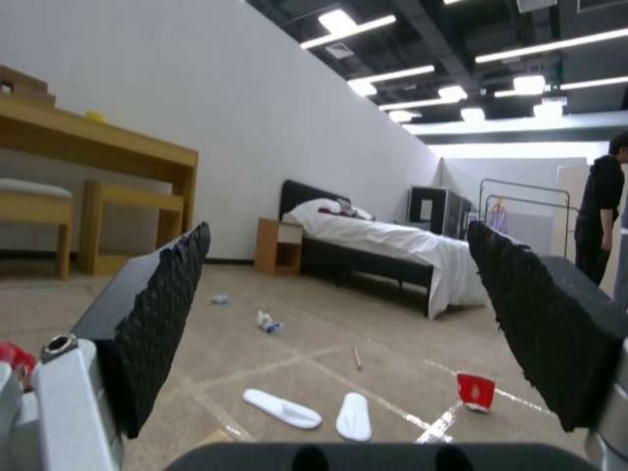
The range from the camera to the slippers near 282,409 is 0.98 meters.
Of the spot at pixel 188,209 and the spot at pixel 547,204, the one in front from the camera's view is the spot at pixel 188,209.
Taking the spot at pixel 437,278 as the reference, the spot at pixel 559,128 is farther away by 4.73 meters.
